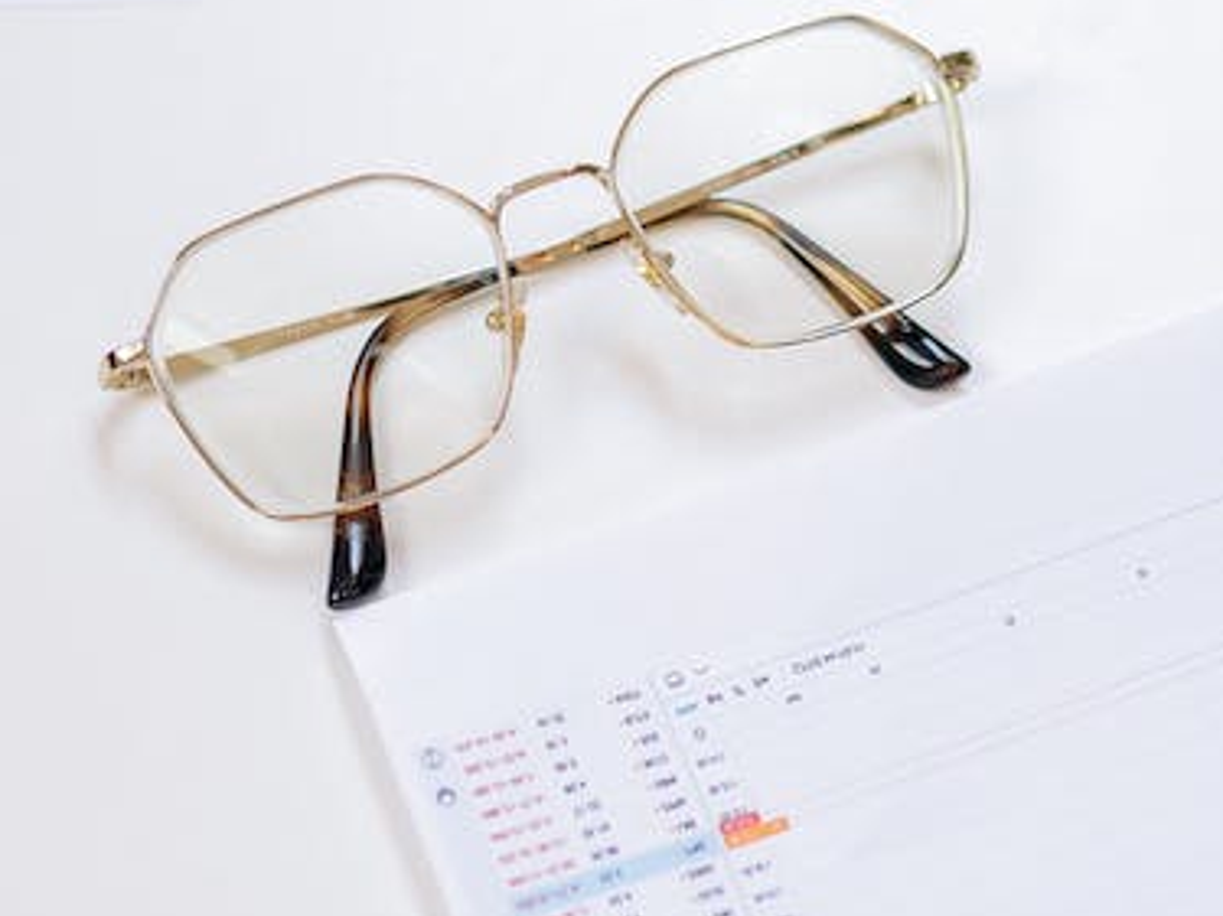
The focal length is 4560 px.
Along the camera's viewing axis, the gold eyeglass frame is 74.2 centimetres out.
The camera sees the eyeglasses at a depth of 74.0 centimetres.
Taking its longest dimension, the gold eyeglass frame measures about 13.5 centimetres.
